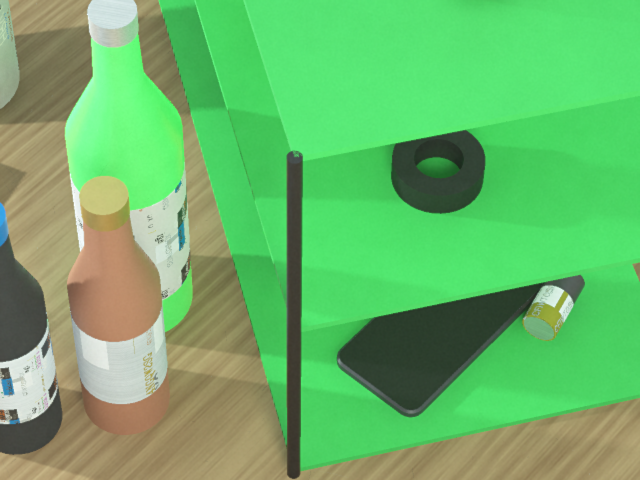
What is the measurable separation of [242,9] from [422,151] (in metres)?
0.178

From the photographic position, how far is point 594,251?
1.373m

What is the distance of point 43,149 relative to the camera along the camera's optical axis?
1.639 metres

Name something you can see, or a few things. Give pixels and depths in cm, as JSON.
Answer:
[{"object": "bottle", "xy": [134, 149], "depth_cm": 138.1}]

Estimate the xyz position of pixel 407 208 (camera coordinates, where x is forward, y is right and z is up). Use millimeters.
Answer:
(1391, 56, 20)

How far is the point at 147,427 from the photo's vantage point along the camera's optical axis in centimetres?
149.3

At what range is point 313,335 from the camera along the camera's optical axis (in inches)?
60.49

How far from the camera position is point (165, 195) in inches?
56.03

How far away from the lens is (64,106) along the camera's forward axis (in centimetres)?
166.4

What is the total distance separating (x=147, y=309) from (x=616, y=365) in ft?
1.143

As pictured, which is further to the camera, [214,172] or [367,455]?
[214,172]

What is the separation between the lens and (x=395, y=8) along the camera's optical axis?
4.149 ft

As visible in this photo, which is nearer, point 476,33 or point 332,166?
point 476,33

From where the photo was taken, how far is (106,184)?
1329 mm

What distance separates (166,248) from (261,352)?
0.113 meters

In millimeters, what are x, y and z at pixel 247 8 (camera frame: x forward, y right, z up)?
(1263, -42, 134)

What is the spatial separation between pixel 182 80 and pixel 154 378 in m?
0.308
